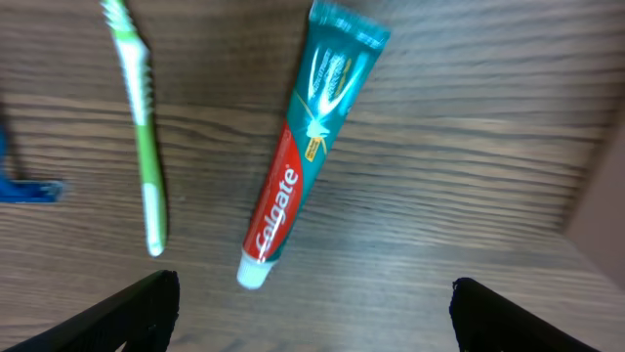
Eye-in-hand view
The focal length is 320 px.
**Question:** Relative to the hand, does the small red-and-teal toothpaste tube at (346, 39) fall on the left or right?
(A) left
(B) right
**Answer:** (B) right

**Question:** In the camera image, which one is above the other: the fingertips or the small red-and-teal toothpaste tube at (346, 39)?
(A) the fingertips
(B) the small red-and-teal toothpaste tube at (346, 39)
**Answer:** (B) the small red-and-teal toothpaste tube at (346, 39)

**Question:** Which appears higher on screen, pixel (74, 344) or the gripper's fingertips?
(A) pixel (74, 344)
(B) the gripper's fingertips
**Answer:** (B) the gripper's fingertips

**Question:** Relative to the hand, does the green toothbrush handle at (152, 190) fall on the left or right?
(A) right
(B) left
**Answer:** (B) left

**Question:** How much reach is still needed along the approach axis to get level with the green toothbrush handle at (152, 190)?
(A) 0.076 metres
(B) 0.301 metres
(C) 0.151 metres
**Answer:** (A) 0.076 metres

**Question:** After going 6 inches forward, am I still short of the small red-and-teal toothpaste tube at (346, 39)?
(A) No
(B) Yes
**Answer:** (A) No

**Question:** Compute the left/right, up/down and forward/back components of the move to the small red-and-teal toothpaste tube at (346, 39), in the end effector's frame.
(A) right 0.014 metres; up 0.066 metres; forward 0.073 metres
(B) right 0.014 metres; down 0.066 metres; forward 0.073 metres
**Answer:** (A) right 0.014 metres; up 0.066 metres; forward 0.073 metres

